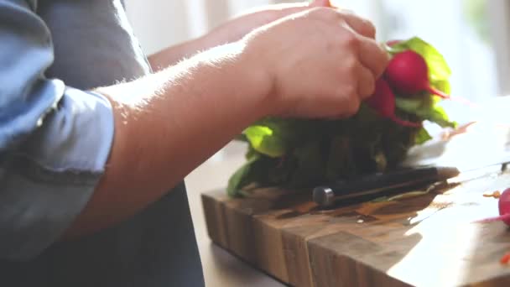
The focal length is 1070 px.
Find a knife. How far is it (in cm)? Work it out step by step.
Position in the image: (381, 183)
Edges: (312, 196), (458, 169)
Size in the image = √((458 - 312)² + (196 - 169)²) = 148 px
Physical size ≈ 12.5 cm
Distance = focal length × physical size / size in the image = 1070 × 12.5 / 148 = 90.4 cm
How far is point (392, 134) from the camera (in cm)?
99.7
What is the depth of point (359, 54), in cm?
88.5
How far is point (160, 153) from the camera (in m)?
0.73
